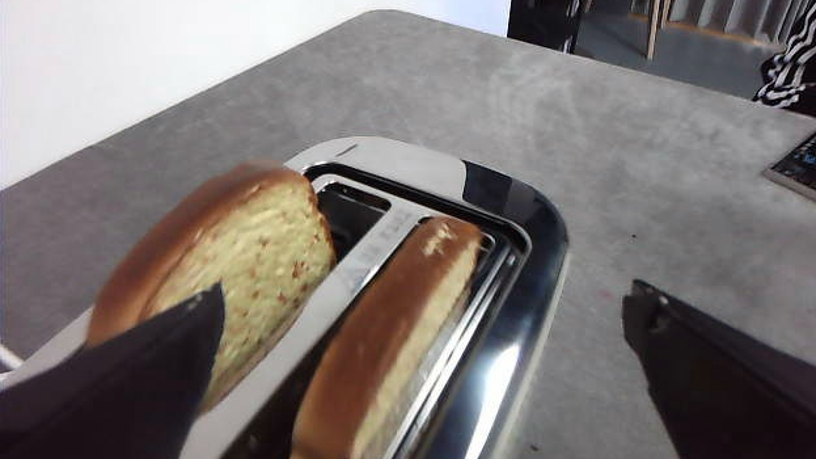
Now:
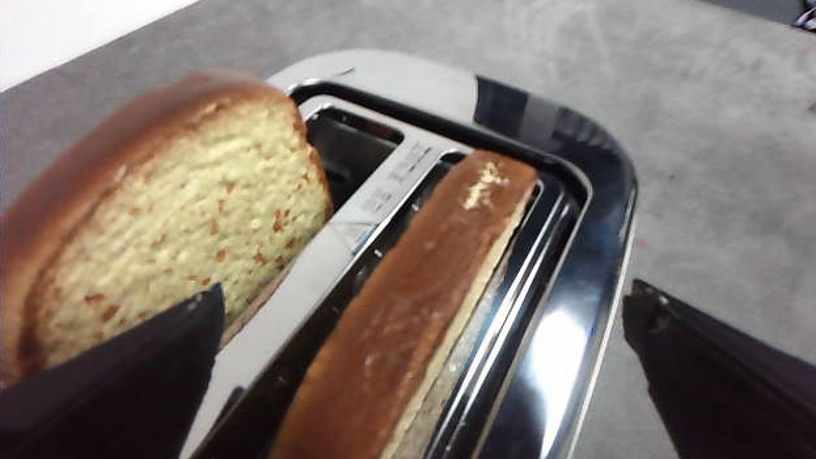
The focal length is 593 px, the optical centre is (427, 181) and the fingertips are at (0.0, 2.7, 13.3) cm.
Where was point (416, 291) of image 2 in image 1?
[391, 306]
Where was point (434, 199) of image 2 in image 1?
[405, 249]
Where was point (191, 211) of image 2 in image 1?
[239, 261]
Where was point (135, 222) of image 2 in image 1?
[204, 268]
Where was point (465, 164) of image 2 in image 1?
[428, 224]
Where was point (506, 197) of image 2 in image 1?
[453, 247]
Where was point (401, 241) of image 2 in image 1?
[382, 276]
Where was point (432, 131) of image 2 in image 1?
[412, 200]
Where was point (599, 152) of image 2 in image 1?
[539, 214]
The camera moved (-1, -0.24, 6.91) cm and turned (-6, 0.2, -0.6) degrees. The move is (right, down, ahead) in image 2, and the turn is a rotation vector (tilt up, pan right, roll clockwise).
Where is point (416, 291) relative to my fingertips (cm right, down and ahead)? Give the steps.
Match in image 1: (391, 306)
Lens distortion: small
Without the rotation = (391, 306) rotated by (6, -0.2, 0.6) degrees = (389, 242)
Shift in y = 242 - 291 = -49 px
Pixels from centre = 242 - 181 = 61 px
Depth = (focal length * move down - pixels from centre * move ahead) / shift = (593 * (-0.24) - 61 * 6.91) / (-49) = (-142.32 - 421.51) / (-49) = -563.83 / (-49) = 11.5 cm
Right of the camera = (x - centre x) * depth / focal length = (416 - 427) * 11.5 / 593 = -0.2 cm
Down from the camera = (y - centre y) * depth / focal length = (291 - 181) * 11.5 / 593 = 2.1 cm
From the fingertips = (right, down, depth) - fingertips = (-0.2, 2.1, 11.5) - (0.0, 2.7, 13.3) = (-0.2, -0.6, -1.8) cm
If I closed now, would that point be between the fingertips? maybe
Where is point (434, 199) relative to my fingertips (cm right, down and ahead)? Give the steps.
Match in image 1: (405, 249)
Lens distortion: small
Without the rotation = (405, 249) rotated by (6, -0.2, 0.6) degrees = (403, 186)
Shift in x = 403 - 434 = -31 px
Pixels from centre = 403 - 427 = -24 px
Depth = (focal length * move right - pixels from centre * move ahead) / shift = (593 * (-1) - (-24) * 6.91) / (-31) = (-593 - (-165.84)) / (-31) = -427.16 / (-31) = 13.8 cm
Right of the camera = (x - centre x) * depth / focal length = (434 - 427) * 13.8 / 593 = 0.2 cm
Down from the camera = (y - centre y) * depth / focal length = (199 - 181) * 13.8 / 593 = 0.4 cm
From the fingertips = (right, down, depth) - fingertips = (0.2, 0.4, 13.8) - (0.0, 2.7, 13.3) = (0.2, -2.3, 0.5) cm
If I closed now, would that point be between the fingertips? no
